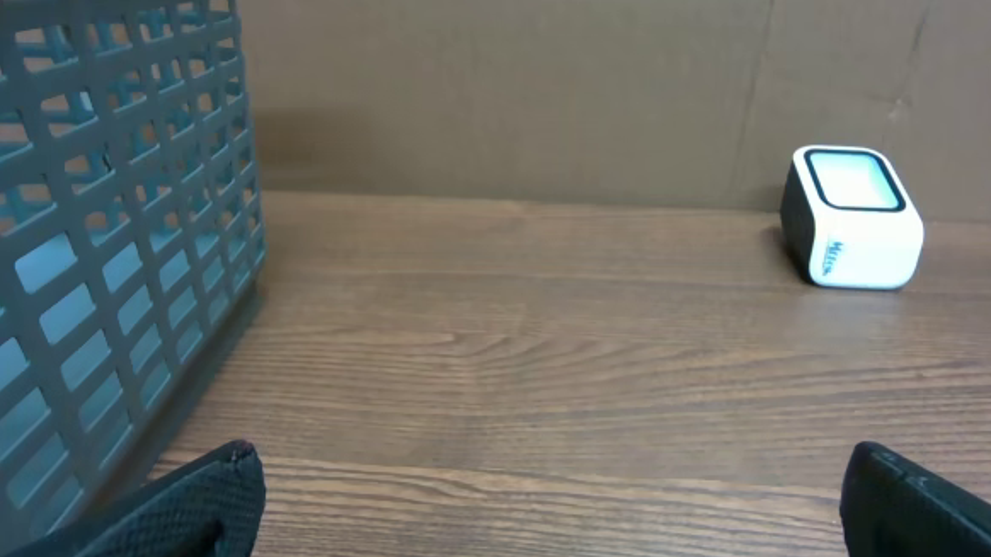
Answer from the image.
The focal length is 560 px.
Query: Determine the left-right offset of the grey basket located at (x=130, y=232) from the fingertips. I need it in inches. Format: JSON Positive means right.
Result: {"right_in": -7.4}
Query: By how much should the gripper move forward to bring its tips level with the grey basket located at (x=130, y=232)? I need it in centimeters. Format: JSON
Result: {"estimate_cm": 16.1}
